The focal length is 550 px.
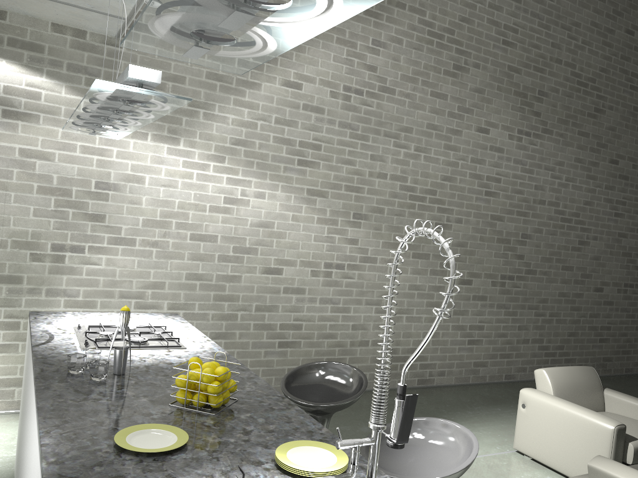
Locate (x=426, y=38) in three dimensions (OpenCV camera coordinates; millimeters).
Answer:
(1135, -2122, 5835)

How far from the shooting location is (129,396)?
2.05 metres

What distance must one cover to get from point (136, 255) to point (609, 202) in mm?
6204

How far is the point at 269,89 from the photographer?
16.5ft

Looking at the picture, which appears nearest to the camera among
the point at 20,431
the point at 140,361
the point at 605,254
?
the point at 140,361

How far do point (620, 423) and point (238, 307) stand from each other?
10.3 feet

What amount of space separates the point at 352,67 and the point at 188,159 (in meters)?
1.90

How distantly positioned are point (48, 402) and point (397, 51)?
190 inches

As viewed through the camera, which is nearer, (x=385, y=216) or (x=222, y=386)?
(x=222, y=386)

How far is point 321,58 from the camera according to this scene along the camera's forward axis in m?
5.27

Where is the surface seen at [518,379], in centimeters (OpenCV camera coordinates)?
(249, 176, 690)

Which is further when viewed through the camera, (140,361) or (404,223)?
(404,223)

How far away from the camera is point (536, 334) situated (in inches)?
275

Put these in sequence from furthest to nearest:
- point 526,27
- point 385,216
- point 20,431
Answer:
point 526,27 → point 385,216 → point 20,431

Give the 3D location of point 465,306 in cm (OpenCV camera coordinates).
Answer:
(170, 78, 639)

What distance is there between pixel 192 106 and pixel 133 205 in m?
0.98

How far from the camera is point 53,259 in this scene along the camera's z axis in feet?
14.1

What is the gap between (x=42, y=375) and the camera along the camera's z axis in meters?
2.18

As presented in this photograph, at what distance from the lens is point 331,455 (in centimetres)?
166

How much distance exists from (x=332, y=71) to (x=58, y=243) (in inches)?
115

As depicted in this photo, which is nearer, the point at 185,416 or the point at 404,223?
the point at 185,416

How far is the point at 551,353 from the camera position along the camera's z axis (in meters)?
7.16

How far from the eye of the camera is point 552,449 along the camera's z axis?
13.7 ft
